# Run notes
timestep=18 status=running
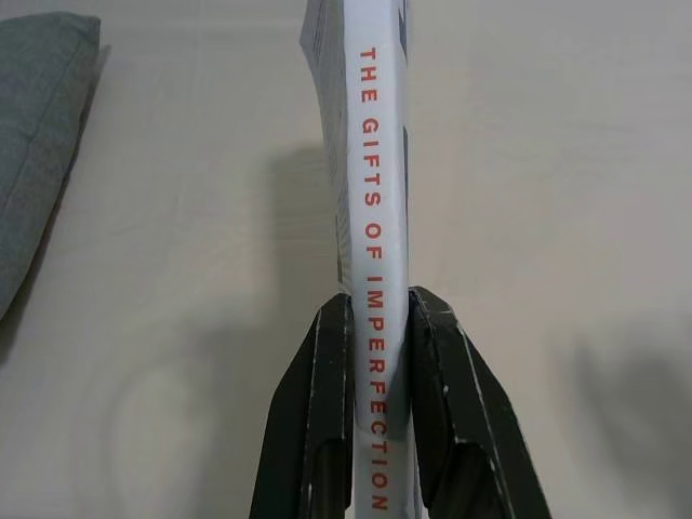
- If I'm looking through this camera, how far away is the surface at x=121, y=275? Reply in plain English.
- Judging by eye, the surface at x=121, y=275 is 14.7 in from the camera.
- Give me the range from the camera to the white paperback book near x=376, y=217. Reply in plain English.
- The distance between the lens and the white paperback book near x=376, y=217 is 3.8 in.
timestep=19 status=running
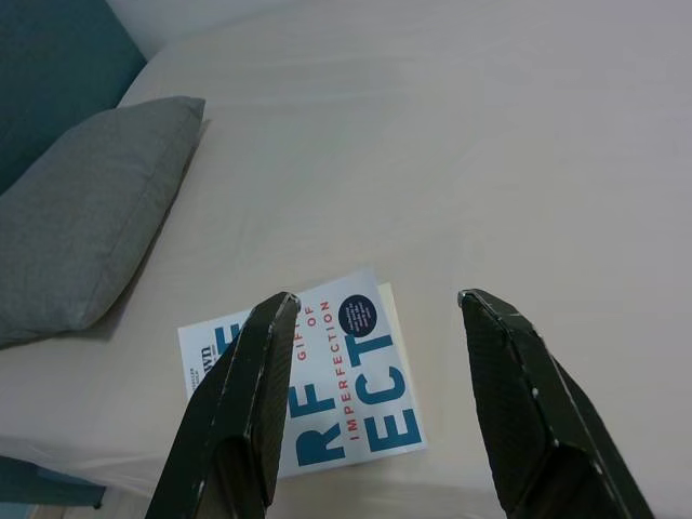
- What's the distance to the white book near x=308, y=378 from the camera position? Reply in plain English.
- The range from the camera to the white book near x=308, y=378 is 14.3 in.
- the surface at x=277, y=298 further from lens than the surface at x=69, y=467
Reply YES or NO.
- NO
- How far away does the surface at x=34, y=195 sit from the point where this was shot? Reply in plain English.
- The surface at x=34, y=195 appears at a camera distance of 21.6 in.
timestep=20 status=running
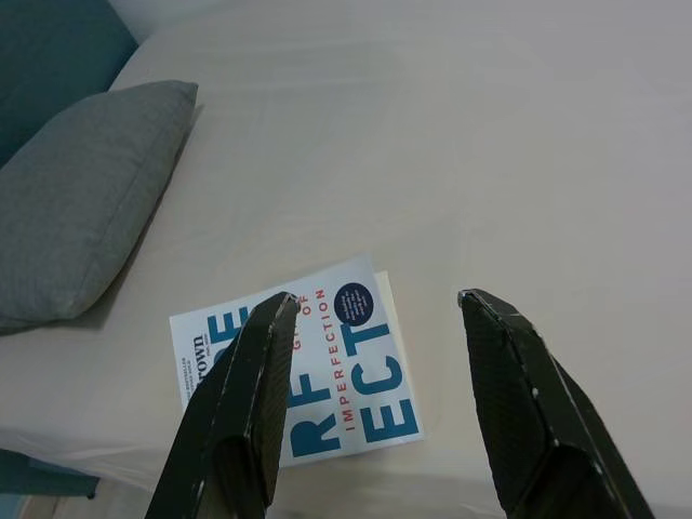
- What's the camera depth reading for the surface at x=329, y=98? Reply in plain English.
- The camera sees the surface at x=329, y=98 at a depth of 23.7 in.
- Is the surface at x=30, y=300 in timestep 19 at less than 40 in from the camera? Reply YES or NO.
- YES
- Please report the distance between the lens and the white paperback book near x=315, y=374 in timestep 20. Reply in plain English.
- The range from the camera to the white paperback book near x=315, y=374 in timestep 20 is 13.9 in.
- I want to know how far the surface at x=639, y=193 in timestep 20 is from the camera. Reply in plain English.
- The distance between the lens and the surface at x=639, y=193 in timestep 20 is 15.7 in.
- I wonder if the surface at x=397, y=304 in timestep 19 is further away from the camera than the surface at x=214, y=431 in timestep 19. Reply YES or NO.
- YES
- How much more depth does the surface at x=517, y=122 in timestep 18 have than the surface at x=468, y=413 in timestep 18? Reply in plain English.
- How much farther the surface at x=517, y=122 in timestep 18 is than the surface at x=468, y=413 in timestep 18 from the camera: 11.9 in.
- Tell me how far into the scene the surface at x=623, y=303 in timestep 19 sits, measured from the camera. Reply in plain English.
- The surface at x=623, y=303 in timestep 19 sits 14.0 in from the camera.
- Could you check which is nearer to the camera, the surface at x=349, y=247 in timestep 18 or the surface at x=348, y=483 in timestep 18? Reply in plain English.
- When the surface at x=349, y=247 in timestep 18 and the surface at x=348, y=483 in timestep 18 are compared by distance to the camera, the closer is the surface at x=348, y=483 in timestep 18.
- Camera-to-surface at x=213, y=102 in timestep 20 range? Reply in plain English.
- The surface at x=213, y=102 in timestep 20 appears at a camera distance of 27.0 in.
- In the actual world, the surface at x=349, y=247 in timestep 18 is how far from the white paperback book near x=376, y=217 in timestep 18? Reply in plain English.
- A straight line from the surface at x=349, y=247 in timestep 18 to the white paperback book near x=376, y=217 in timestep 18 would be 0.3 in long.
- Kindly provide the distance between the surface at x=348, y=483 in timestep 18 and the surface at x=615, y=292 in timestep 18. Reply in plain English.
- Between the surface at x=348, y=483 in timestep 18 and the surface at x=615, y=292 in timestep 18, the distance is 11.5 in.
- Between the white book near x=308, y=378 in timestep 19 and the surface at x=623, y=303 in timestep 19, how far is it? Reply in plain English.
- The segment joining the surface at x=623, y=303 in timestep 19 and the white book near x=308, y=378 in timestep 19 has a length of 10.5 in.
